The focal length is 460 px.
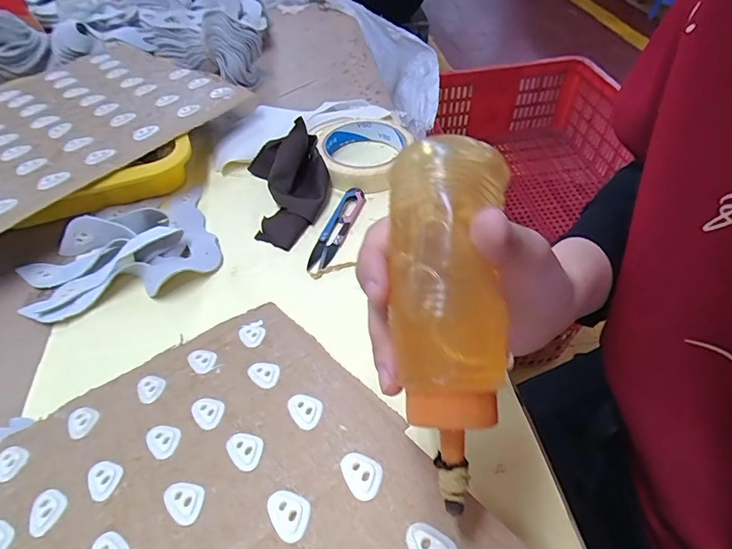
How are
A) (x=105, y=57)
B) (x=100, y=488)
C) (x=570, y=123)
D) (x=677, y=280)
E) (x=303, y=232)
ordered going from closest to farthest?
(x=100, y=488), (x=677, y=280), (x=303, y=232), (x=105, y=57), (x=570, y=123)

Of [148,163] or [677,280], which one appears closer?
[677,280]

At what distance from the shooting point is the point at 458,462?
174mm

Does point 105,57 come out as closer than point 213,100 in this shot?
No

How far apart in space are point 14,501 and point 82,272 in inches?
7.49

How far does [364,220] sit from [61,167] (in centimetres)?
26.8

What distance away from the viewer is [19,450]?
263 millimetres

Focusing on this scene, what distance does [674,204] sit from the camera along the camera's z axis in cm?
26.1

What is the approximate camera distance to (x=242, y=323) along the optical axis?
1.084 ft

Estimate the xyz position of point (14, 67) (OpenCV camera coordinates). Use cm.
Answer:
(-43.6, -25.6, 56.4)

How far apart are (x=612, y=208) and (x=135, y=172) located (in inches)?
15.24

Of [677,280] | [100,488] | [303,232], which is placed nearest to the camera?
[100,488]

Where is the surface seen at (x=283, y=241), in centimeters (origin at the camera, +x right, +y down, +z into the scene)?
(-7.1, -2.8, 39.2)

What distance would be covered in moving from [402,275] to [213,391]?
0.530 ft

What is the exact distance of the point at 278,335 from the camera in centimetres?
31.5

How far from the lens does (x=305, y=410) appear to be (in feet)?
0.821

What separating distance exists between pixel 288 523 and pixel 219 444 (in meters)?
0.065

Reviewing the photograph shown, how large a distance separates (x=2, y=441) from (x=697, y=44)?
437 millimetres

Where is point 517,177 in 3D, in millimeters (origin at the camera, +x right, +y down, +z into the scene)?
(341, -220, 1050)

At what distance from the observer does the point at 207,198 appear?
0.430 metres

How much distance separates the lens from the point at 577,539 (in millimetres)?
245

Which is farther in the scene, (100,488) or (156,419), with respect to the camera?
(156,419)

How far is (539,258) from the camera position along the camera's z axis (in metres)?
0.202
